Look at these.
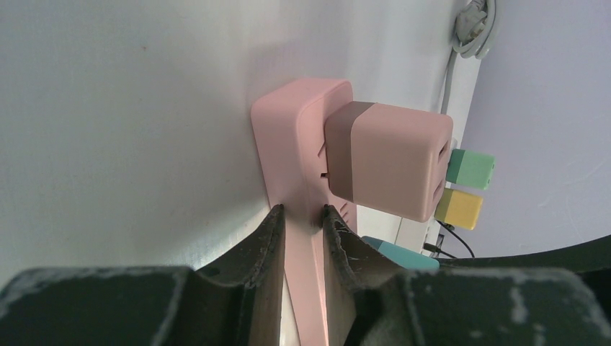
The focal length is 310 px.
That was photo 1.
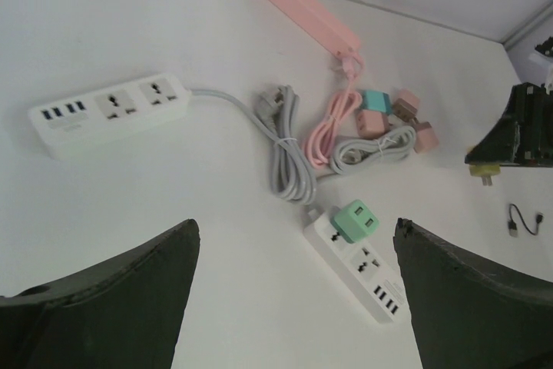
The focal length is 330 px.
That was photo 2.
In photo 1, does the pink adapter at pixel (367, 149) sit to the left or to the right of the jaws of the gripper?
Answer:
right
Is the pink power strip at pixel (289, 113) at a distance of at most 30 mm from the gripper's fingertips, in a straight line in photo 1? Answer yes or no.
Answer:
no
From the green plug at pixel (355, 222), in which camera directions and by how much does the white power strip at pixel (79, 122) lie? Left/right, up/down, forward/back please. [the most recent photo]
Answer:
left: 290 mm, up: 106 mm, back: 32 mm
